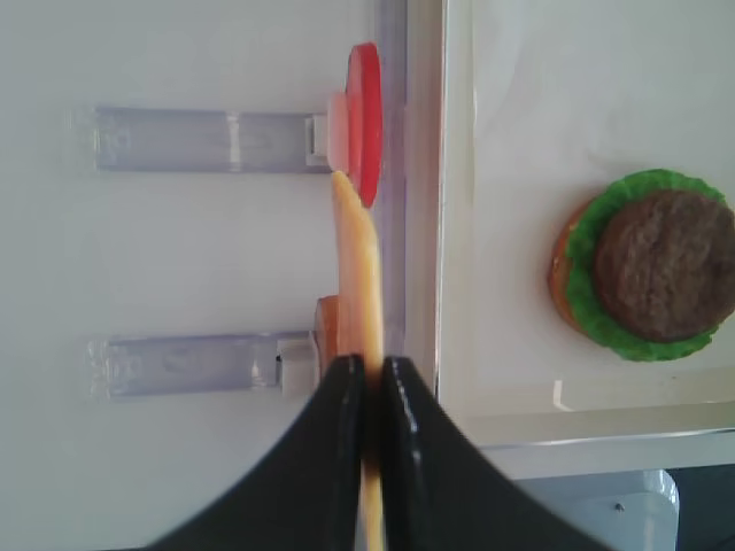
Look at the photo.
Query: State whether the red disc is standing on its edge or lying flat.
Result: The red disc is standing on its edge.
Query: Which has the larger depth value, the upright red tomato disc seen at [365, 122] or the spot at pixel [644, 54]?
Result: the spot at pixel [644, 54]
Query: How far does the camera sit from the spot at pixel [636, 38]? No need to be exact. Don't use digits.
Result: thirty-five centimetres
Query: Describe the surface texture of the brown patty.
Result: The brown patty has a rough, bumpy surface.
Query: So how far away from us is the spot at pixel [440, 310] in this picture? No need to be exact. Don't use digits.
Result: thirty-four centimetres
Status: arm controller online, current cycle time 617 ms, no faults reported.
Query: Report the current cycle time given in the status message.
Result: 617 ms
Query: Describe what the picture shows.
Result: A gripper with an orange-yellow finger reaches toward a red disc beside clear plastic holders, while a partly built toy burger with a bun, lettuce and patty sits on a white tray to the right.
Query: What's the camera depth reading for the spot at pixel [83, 317]? No need to be exact. Don't use digits.
Result: thirty-two centimetres
